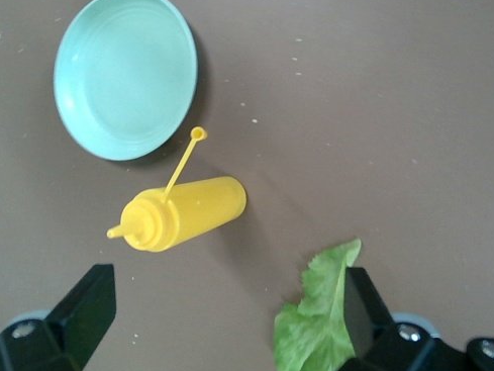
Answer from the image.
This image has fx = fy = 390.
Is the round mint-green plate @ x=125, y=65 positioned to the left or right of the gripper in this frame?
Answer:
left
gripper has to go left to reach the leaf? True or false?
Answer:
False
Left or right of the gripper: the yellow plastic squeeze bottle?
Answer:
left
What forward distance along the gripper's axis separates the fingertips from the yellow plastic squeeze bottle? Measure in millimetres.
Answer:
124
